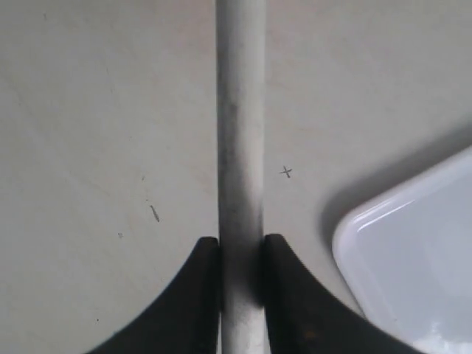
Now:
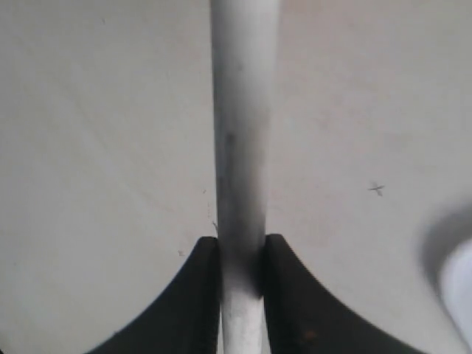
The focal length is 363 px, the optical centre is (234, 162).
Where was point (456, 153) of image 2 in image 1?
[342, 144]
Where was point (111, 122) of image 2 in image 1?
[57, 117]
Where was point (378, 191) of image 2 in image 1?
[287, 173]
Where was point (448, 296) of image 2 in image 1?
[340, 255]
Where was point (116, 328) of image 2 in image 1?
[58, 309]
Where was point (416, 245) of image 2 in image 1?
[315, 217]
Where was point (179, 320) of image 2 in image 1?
on the gripper
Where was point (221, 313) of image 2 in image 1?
moved
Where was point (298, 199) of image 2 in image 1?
hidden
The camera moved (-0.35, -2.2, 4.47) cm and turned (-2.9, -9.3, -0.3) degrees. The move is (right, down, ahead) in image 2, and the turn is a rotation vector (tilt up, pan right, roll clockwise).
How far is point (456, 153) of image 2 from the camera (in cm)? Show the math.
Match in image 1: (342, 144)
Lens distortion: small
Without the rotation = (342, 144) rotated by (2.9, 9.3, 0.3) degrees = (411, 124)
Shift in x = 411 − 456 = -45 px
Pixels from centre = 411 − 234 = 177 px
Depth = (focal length × move right − pixels from centre × move ahead) ÷ shift = (363 × (-0.35) − 177 × 4.47) ÷ (-45) = (-127.05 − 791.19) ÷ (-45) = -918.24 ÷ (-45) = 20.4 cm
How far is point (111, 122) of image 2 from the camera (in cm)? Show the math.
Match in image 1: (57, 117)
Lens distortion: small
Without the rotation = (57, 117) rotated by (2.9, 9.3, 0.3) degrees = (124, 101)
Shift in y = 101 − 122 = -21 px
Pixels from centre = 101 − 162 = -61 px
Depth = (focal length × move down − pixels from centre × move ahead) ÷ shift = (363 × (-2.2) − (-61) × 4.47) ÷ (-21) = (-798.6 − (-272.67)) ÷ (-21) = -525.93 ÷ (-21) = 25.0 cm
